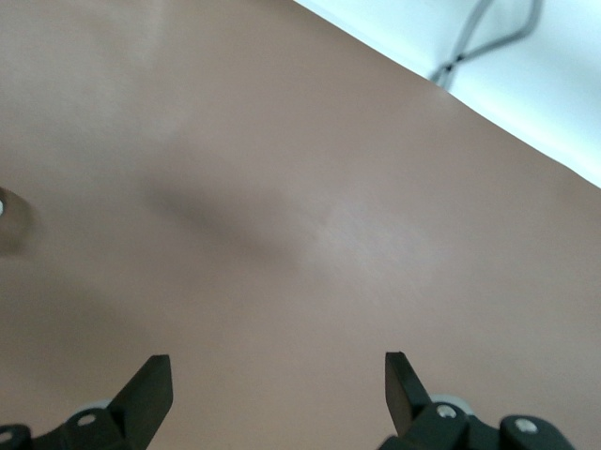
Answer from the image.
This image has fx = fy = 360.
pixel (47, 425) depth ... 435 mm
pixel (239, 164) depth from viewpoint ... 435 mm
range pixel (474, 309) to pixel (239, 164) ... 340 mm
pixel (46, 247) z-depth ... 429 mm
point-to-point distance pixel (502, 277)–pixel (47, 425) ... 585 mm
pixel (191, 326) depth estimate ... 439 mm
